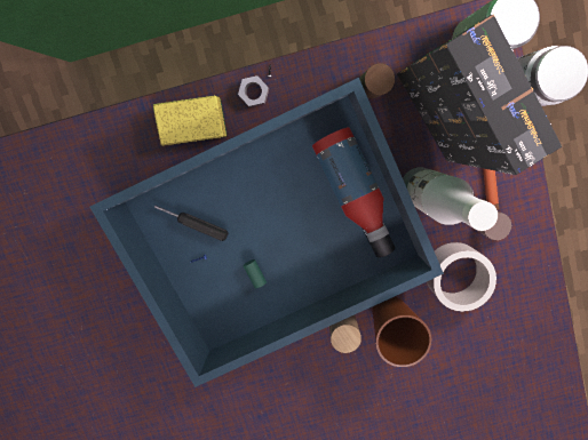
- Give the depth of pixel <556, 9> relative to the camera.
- It's about 1414 mm away.
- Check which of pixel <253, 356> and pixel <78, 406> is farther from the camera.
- The farther one is pixel <78, 406>.
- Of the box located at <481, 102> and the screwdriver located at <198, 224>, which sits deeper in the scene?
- The screwdriver is further away.
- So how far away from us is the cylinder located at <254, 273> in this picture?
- Looks like 646 mm.
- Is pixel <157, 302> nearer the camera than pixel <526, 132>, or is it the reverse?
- Should be pixel <526, 132>.
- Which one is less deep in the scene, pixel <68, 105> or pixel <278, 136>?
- Pixel <278, 136>, I think.
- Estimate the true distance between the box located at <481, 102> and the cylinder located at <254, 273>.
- It comes to 401 mm.
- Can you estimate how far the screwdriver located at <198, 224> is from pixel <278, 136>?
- It comes to 179 mm.
